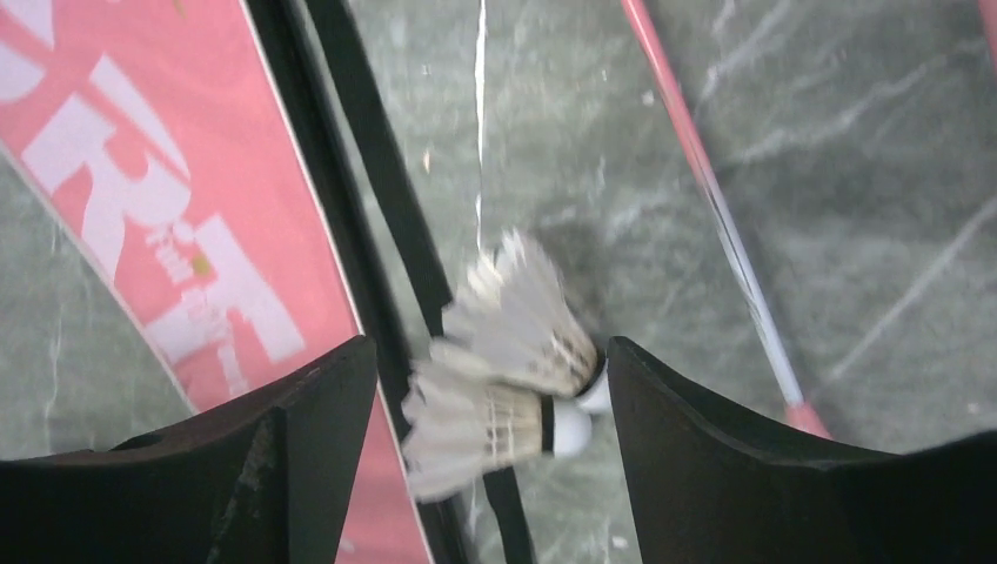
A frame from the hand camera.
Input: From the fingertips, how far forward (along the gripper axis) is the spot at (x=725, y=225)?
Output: 0.057 metres
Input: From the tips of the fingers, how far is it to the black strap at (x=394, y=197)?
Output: 0.119 metres
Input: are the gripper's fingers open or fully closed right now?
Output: open, with a gap
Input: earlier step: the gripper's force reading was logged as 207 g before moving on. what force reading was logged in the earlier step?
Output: the logged force reading was 207 g.
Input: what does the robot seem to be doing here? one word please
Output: grasping
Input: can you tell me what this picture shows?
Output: a black two-fingered gripper is over two white feather shuttlecocks on a grey-green marbled surface, with a red item with white lettering and black straps on the left and a thin pink and white shaft on the right.
